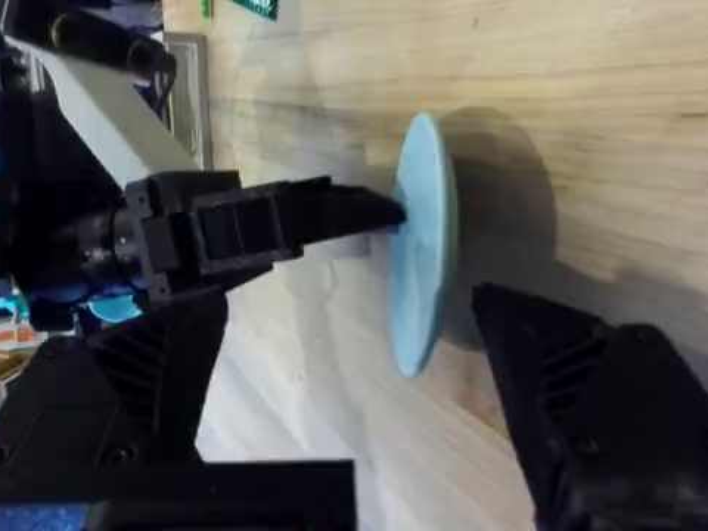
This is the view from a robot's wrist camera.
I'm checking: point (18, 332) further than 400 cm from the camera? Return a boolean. false
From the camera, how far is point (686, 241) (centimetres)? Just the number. 16.9
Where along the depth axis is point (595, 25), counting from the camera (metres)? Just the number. 0.184
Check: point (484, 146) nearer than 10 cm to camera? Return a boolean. false
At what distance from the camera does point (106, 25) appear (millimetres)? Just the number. 320
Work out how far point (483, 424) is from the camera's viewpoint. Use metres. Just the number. 0.259
